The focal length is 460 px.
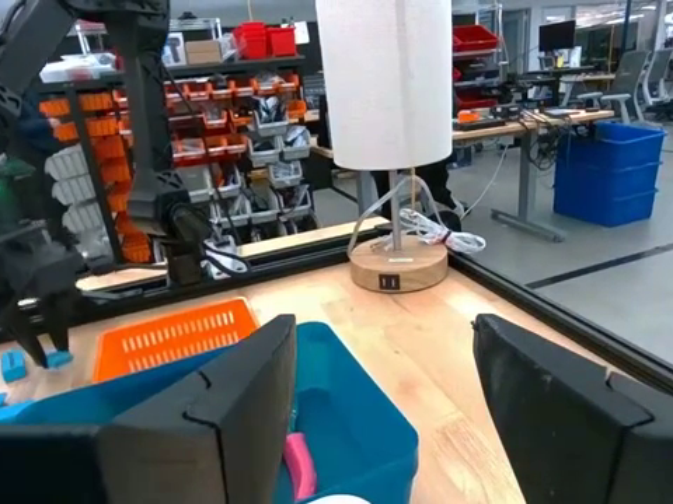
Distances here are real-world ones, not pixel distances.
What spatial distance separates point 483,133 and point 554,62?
300.2 cm

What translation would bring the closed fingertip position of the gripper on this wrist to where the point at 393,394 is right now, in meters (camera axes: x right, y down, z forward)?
(0.042, 0.115, 0.314)

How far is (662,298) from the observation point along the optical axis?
213.7 cm

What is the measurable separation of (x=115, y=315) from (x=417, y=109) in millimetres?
486

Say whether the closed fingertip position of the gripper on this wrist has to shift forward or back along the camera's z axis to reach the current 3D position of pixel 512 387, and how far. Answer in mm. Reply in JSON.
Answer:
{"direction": "back", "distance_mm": 23}

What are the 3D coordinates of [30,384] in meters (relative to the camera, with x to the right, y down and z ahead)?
(-0.340, 0.147, 0.500)

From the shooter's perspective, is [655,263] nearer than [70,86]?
No

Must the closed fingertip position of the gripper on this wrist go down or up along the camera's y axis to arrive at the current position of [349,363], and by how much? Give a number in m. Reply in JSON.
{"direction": "down", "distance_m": 0.074}

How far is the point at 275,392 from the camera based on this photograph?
8.2 cm

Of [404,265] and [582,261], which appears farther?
[582,261]

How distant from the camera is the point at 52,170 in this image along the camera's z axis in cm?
239.7

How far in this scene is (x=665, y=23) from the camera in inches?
187.76

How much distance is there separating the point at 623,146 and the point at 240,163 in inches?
92.77

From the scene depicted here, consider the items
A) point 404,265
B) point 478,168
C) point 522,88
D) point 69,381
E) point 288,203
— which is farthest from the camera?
point 478,168

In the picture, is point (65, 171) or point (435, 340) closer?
point (435, 340)

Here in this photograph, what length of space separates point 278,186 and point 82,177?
107.8 centimetres

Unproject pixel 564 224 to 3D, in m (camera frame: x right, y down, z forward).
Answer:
(1.621, -0.194, 3.185)

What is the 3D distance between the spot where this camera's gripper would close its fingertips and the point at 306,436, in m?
0.311

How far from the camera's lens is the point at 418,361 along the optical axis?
0.465 metres

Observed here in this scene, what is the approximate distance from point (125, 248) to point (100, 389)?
95.39 inches

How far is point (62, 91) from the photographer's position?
2.252 metres

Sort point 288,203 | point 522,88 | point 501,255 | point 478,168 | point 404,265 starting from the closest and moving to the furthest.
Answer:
point 404,265, point 288,203, point 501,255, point 522,88, point 478,168

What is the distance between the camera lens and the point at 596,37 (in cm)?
477.1

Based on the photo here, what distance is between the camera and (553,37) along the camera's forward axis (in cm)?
471.5

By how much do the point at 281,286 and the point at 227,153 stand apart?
1664 millimetres

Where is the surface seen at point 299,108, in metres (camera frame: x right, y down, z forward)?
(-0.184, -0.710, 2.239)

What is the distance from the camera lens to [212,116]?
2180mm
